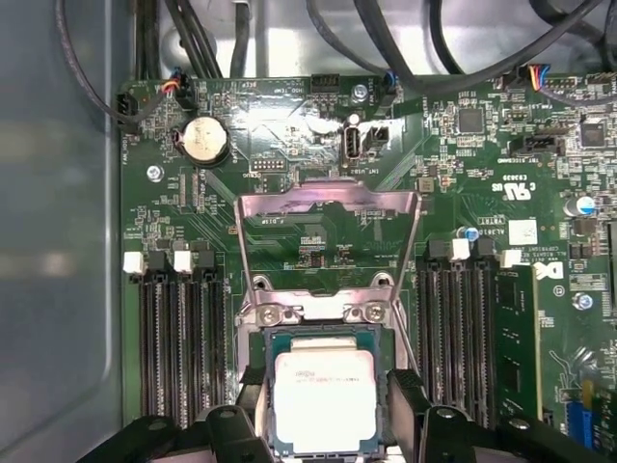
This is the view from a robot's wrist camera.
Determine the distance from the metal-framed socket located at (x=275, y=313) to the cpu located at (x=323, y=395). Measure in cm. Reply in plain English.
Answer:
My estimate is 4.1 cm.
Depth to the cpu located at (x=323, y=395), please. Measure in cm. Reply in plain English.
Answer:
I'd say 16.4 cm.
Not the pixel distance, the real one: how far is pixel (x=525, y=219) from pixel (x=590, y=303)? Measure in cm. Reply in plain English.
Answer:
Around 4.9 cm, point to point.
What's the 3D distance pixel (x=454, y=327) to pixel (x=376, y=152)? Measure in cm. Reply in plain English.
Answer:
8.8 cm or so.
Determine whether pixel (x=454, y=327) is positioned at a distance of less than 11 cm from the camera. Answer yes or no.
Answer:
No.
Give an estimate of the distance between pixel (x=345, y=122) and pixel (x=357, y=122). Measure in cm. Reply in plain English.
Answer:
About 0.6 cm apart.
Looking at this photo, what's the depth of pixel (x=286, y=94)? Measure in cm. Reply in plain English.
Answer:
I'd say 17.8 cm.
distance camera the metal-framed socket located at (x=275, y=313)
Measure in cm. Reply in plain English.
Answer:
It's roughly 16.9 cm from the lens.
